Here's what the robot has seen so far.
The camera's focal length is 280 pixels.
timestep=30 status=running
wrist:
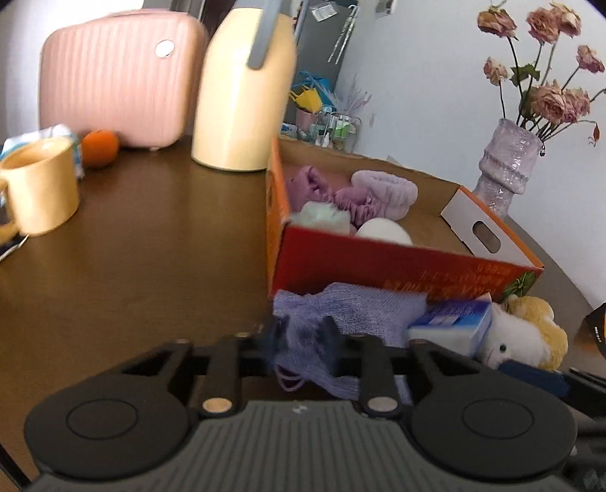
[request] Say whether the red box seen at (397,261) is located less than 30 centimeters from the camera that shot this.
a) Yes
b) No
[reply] a
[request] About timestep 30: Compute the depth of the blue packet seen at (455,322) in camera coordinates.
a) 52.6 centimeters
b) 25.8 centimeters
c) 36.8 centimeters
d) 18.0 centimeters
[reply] d
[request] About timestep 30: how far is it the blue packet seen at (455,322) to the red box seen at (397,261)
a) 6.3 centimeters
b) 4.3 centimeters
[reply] a
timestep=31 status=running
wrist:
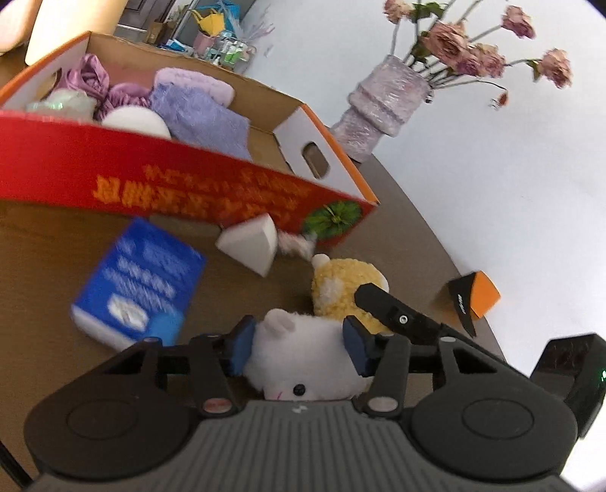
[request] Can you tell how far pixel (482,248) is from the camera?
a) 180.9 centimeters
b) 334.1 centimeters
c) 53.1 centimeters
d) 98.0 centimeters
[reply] c
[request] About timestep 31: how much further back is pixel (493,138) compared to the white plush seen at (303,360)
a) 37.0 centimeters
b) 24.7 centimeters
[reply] a
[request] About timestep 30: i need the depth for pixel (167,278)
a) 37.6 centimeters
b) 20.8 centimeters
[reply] b
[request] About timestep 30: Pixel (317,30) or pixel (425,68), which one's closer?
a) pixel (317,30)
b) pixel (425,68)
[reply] b
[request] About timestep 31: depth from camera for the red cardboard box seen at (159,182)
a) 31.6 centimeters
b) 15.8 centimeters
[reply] b
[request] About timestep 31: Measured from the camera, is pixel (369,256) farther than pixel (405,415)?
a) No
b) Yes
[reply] b
